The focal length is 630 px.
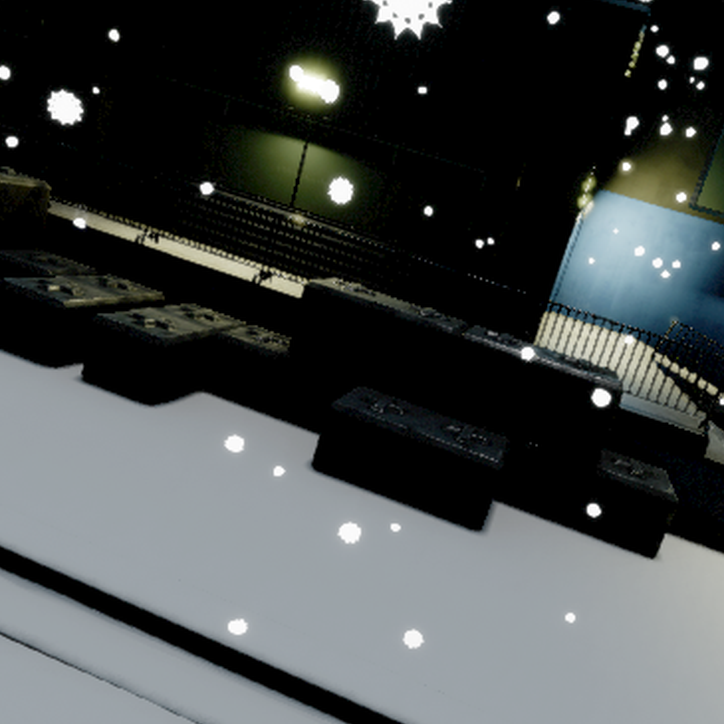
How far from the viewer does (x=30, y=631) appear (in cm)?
429

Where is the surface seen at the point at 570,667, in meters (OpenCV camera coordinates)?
(1.65, 2.39, 4.78)

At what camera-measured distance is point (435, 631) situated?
483 centimetres

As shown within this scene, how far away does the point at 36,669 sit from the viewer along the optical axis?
412 cm

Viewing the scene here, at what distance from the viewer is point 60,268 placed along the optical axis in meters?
9.36

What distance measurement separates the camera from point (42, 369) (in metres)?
7.92

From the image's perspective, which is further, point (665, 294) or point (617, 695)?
point (665, 294)

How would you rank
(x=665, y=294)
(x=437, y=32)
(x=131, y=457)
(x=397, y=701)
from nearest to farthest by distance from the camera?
(x=397, y=701), (x=131, y=457), (x=437, y=32), (x=665, y=294)

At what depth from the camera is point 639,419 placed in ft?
25.3

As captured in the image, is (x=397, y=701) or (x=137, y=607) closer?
(x=397, y=701)

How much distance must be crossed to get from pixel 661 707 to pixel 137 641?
3810 millimetres

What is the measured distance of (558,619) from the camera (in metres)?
5.38

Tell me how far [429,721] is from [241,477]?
3.23m

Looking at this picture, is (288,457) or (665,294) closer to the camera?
(288,457)

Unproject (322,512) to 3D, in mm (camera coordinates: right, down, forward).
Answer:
(-334, 1461, 6210)

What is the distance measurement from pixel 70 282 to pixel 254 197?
3.48 meters

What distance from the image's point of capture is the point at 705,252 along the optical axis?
15862mm

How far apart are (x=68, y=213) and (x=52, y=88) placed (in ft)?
9.26

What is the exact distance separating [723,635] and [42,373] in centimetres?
783

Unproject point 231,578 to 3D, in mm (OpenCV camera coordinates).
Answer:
(-942, 1631, 4923)

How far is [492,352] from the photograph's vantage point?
7.21m

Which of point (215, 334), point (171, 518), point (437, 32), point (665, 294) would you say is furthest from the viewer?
point (665, 294)

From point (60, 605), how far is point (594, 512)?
4723mm
